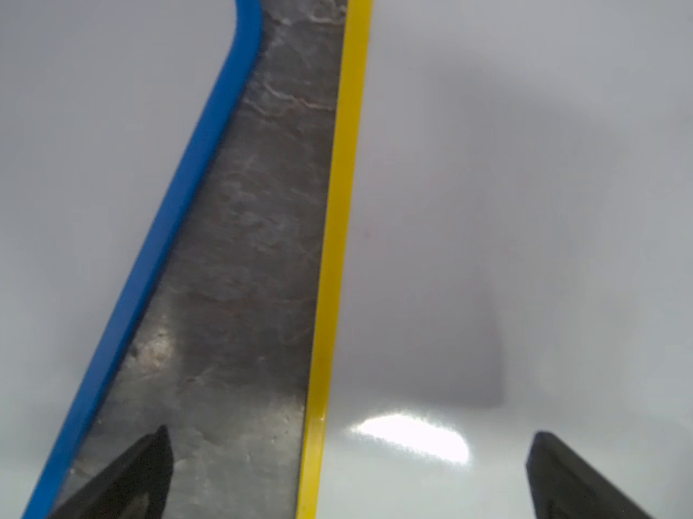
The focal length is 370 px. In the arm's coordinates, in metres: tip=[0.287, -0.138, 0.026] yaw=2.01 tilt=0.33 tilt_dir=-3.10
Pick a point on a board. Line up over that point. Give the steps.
Board: pixel (575, 210)
Where the gripper would land: (333, 423)
Gap right in the image ≈ 0.068 m
Gap up in the image ≈ 0.058 m
Image right, in the arm's axes = (cos(yaw), sin(yaw)) = (cos(2.01), sin(2.01)) = (-0.425, 0.905)
Image up, in the arm's axes = (-sin(yaw), cos(yaw)) = (-0.905, -0.425)
Move = gap right × image right + gap up × image up = 0.068 × (-0.425, 0.905) + 0.058 × (-0.905, -0.425) = (-0.081, 0.037) m
Target = tip + move = (0.287, -0.138) + (-0.081, 0.037) = (0.206, -0.101) m
Distance to move = √((-0.081)² + 0.037²) = 0.089 m
Lined up already (within 0.02 m)? 0.089 ≥ 0.02, so no
